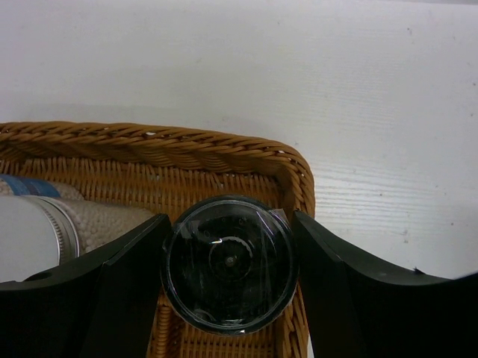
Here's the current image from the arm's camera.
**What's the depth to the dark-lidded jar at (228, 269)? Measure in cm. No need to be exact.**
13 centimeters

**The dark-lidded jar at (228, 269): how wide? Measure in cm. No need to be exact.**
6 centimeters

